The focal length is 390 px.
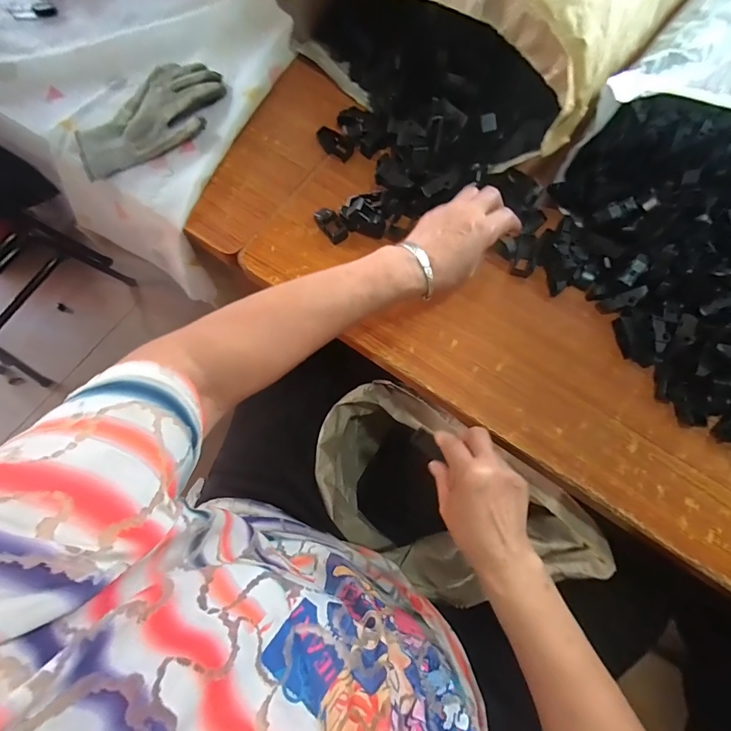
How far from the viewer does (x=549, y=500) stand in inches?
18.94

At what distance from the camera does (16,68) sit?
54.9cm

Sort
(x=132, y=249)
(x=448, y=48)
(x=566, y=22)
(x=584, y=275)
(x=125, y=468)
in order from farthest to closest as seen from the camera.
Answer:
(x=132, y=249), (x=448, y=48), (x=584, y=275), (x=566, y=22), (x=125, y=468)

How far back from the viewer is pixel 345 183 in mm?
519

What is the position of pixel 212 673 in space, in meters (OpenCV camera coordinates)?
(-0.073, 0.148, 0.189)

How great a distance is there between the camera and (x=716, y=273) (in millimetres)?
417

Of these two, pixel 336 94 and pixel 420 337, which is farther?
pixel 336 94

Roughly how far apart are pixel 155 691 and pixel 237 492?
13.93 inches

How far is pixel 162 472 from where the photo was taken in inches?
9.03

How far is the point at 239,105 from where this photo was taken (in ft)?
1.759

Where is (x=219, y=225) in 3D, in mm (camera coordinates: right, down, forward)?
(-182, -175, 490)

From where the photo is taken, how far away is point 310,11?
54.1 cm

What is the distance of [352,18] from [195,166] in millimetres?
300

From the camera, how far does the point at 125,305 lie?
3.795 feet

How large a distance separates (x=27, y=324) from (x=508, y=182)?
1.215 metres

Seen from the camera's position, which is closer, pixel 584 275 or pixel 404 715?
pixel 404 715

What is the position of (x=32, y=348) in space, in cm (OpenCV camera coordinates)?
(-90.8, -4.6, 107.3)

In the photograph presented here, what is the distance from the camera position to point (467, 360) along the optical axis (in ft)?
1.465

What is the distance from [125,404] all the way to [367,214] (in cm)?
34.5

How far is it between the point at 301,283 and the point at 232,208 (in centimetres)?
21.9

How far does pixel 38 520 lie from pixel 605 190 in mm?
573

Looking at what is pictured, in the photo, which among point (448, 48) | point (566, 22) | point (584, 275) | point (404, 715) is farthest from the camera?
point (448, 48)

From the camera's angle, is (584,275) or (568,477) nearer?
(568,477)
